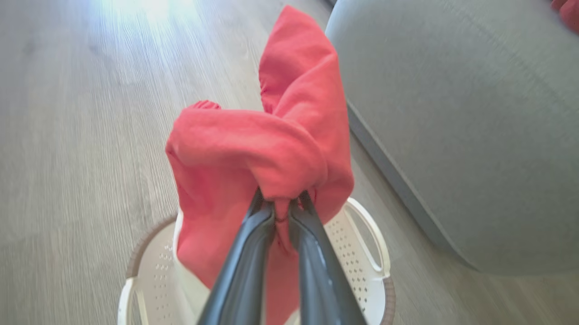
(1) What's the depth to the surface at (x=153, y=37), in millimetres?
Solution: About 646 millimetres.
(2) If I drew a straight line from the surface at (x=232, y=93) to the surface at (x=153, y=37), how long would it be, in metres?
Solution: About 0.319 metres.
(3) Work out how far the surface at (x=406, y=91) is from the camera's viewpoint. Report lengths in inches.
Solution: About 13.2 inches.
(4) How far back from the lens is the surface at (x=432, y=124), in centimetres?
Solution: About 31.4 centimetres.
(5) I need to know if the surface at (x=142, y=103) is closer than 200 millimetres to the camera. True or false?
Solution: False.
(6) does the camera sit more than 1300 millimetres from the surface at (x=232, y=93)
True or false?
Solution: False.
